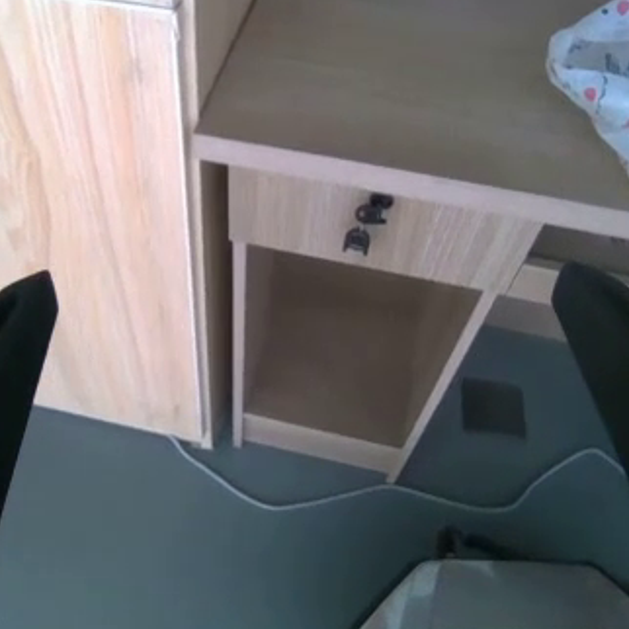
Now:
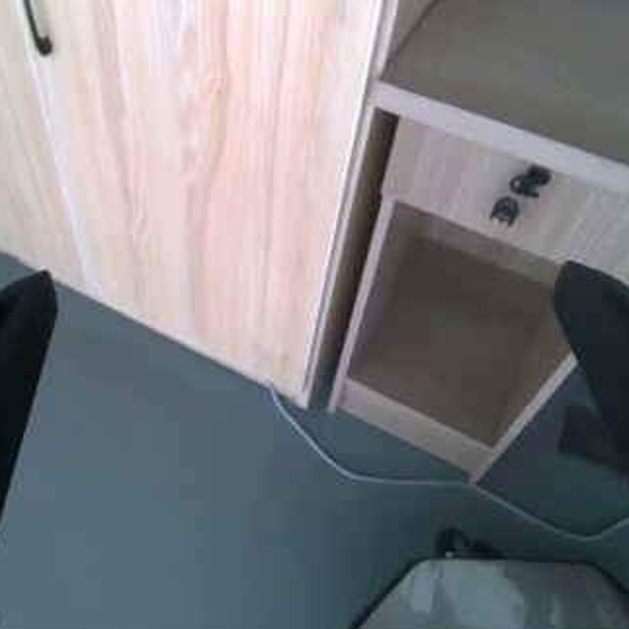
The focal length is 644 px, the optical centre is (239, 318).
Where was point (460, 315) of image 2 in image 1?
[342, 319]
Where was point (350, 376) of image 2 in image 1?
[247, 410]
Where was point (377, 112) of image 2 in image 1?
[204, 164]
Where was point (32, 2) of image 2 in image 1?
out of view
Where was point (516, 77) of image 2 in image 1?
[337, 101]
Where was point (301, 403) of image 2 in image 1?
[205, 445]
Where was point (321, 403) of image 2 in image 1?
[225, 440]
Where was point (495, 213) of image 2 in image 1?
[348, 245]
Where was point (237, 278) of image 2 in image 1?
[104, 344]
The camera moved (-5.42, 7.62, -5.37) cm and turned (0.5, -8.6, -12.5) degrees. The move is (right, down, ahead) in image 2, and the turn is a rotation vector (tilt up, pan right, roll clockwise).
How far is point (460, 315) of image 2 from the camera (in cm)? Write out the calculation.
Same point in image 1: (342, 319)
Lens distortion: small
Without the rotation = (342, 319) rotated by (-0.5, 8.6, 12.5) degrees = (440, 359)
Shift in y = 359 − 315 = 44 px
Pixels from centre = 359 − 318 = 41 px
Depth = (focal length × move down − pixels from centre × move ahead) ÷ shift = (644 × 7.62 − 41 × (-5.37)) ÷ 44 = (4907.28 − (-220.17)) ÷ 44 = 5127.45 ÷ 44 = 116.5 cm
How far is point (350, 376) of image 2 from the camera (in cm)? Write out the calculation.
Same point in image 1: (247, 410)
Lens distortion: small
Without the rotation = (247, 410) rotated by (-0.5, 8.6, 12.5) degrees = (323, 427)
Shift in y = 427 − 376 = 51 px
Pixels from centre = 427 − 318 = 109 px
Depth = (focal length × move down − pixels from centre × move ahead) ÷ shift = (644 × 7.62 − 109 × (-5.37)) ÷ 51 = (4907.28 − (-585.33)) ÷ 51 = 5492.61 ÷ 51 = 107.7 cm
